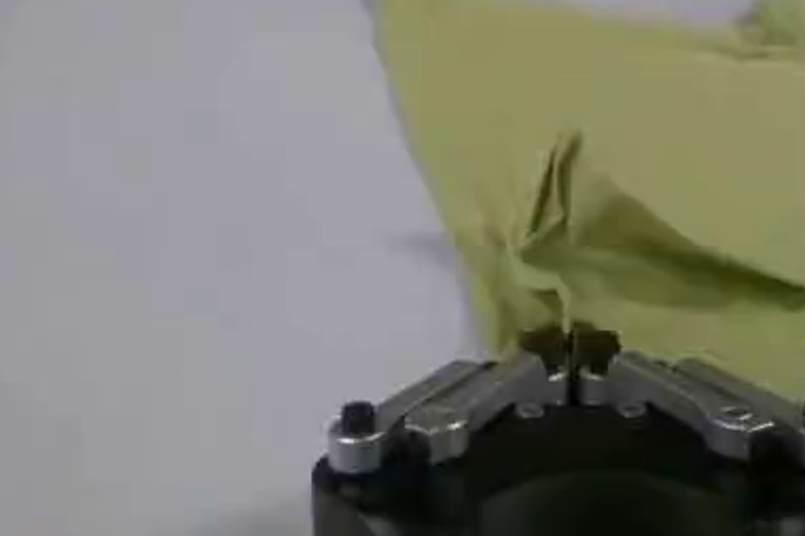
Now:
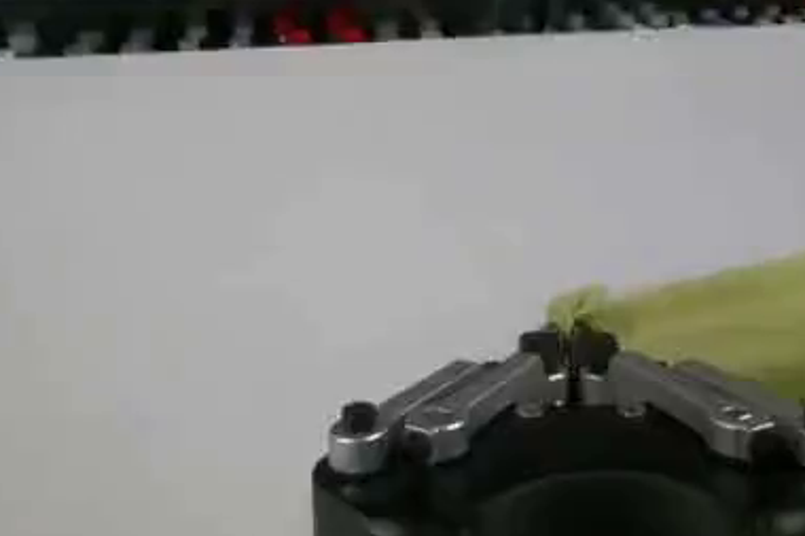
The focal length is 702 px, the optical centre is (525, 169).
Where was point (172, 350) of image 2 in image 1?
[81, 63]
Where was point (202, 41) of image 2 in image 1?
out of view
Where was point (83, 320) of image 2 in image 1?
[10, 24]
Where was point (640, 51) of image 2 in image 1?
out of view
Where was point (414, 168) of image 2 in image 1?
out of view
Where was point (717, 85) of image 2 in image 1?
[667, 1]
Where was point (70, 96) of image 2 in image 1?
out of view
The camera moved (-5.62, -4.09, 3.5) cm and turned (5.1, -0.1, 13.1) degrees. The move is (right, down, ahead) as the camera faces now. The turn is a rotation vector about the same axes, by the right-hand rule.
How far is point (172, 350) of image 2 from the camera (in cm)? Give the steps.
In image 1: (81, 63)
Lens distortion: small
Without the rotation = (81, 63) rotated by (-5.1, 0.1, -13.1) degrees = (79, 228)
Parallax in y = 228 - 350 = -122 px
Pixels from centre = 228 - 169 = 59 px
Depth = (focal length * move down - pixels from centre * move ahead) / parallax = (702 * (-4.09) - 59 * 3.5) / (-122) = (-2871.18 - 206.5) / (-122) = -3077.68 / (-122) = 25.2 cm
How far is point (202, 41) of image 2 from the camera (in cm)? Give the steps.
In image 1: out of view, so can't triangulate
Depth by eye: about 105.1 cm
